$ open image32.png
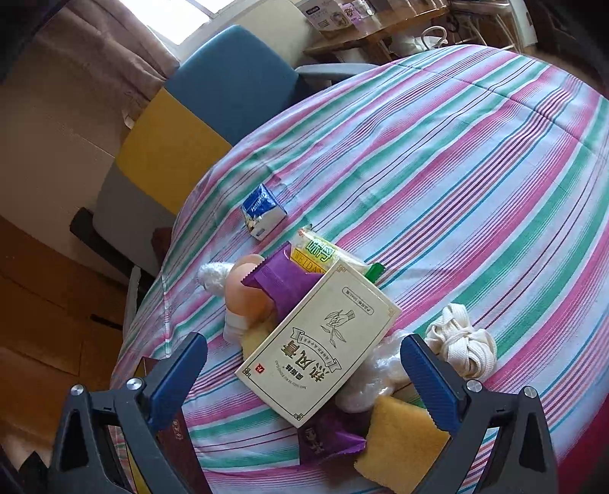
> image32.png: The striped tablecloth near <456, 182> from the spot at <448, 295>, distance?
Approx. 11.0 centimeters
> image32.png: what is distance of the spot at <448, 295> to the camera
Approx. 14.9 centimeters
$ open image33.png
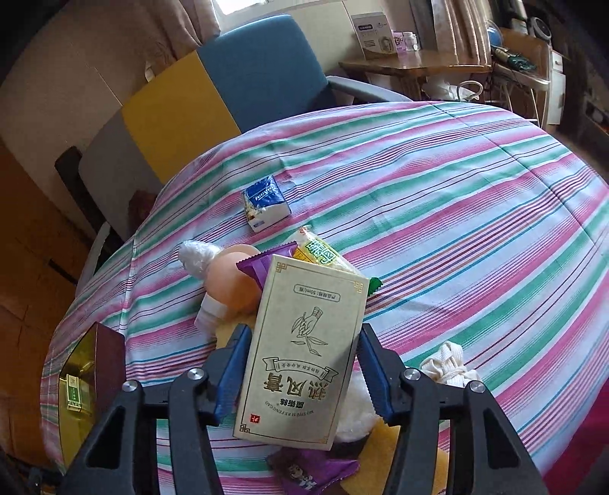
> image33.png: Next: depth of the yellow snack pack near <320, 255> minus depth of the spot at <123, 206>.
Approx. -58.5 centimeters
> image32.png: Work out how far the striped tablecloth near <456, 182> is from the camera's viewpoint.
Approx. 17.5 centimeters
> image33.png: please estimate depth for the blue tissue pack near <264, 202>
Approx. 27.6 centimeters
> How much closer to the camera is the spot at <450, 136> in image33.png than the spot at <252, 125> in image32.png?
45.9 centimeters
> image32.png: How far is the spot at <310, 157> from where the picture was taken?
Approx. 32.3 centimeters
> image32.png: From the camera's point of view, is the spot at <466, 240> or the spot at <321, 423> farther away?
The spot at <466, 240>
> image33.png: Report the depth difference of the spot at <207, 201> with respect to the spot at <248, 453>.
Approx. 20.6 centimeters
